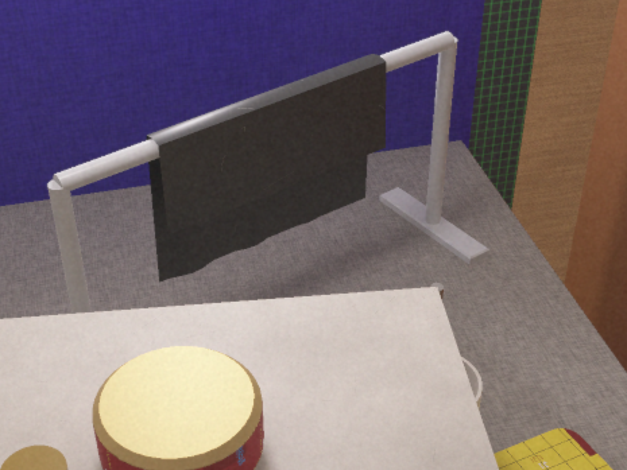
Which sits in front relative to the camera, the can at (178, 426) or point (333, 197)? can at (178, 426)
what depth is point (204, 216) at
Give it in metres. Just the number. 0.973
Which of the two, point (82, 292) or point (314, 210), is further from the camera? point (314, 210)
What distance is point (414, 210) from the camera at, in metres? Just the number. 1.241
